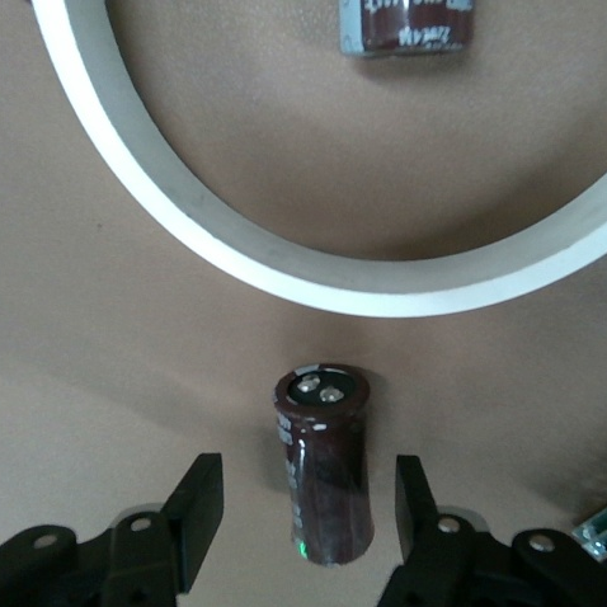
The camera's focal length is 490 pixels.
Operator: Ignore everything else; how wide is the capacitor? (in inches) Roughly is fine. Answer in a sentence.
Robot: I'd say 1in.
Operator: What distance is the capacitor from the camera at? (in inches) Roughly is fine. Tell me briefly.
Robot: 6in or so.
